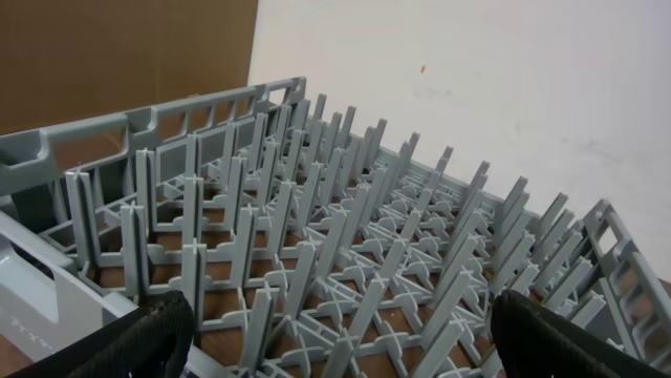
Prompt: Is the grey dish rack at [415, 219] located at the right of the gripper, in this picture?
Response: yep

Prompt: How far should I advance the hand so its fingertips are level with the grey dish rack?
Response: around 0.256 m

